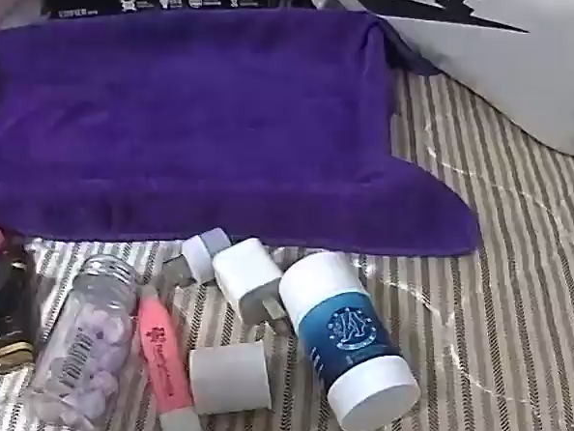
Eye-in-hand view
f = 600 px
Measured in 3D, the distance from the pink highlighter seen at (154, 324) to the purple towel seen at (148, 124) is 172 mm.
The physical length of the blue-labelled white bottle comes to roughly 81 mm.
The span of the blue-labelled white bottle from edge to edge is 33 mm.
